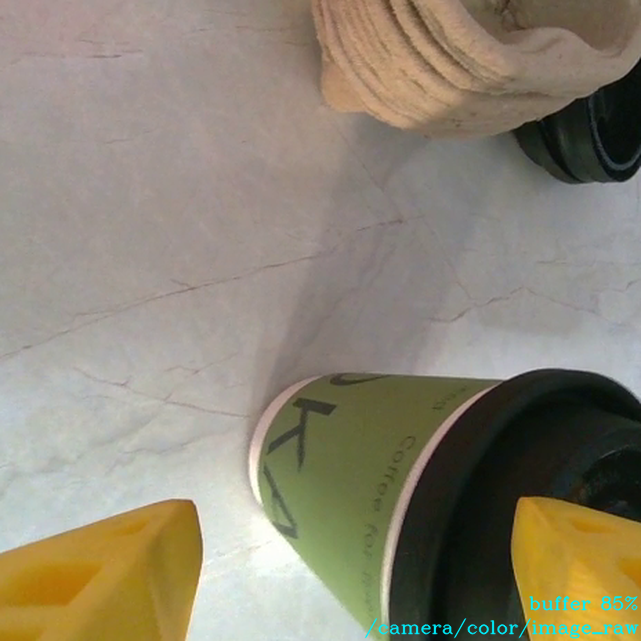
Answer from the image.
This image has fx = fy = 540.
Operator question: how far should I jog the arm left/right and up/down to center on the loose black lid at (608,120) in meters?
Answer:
0.131 m to the right, then 0.044 m up
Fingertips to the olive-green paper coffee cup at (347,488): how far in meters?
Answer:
0.040 m
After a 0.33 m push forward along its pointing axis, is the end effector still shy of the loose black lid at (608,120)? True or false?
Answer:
False
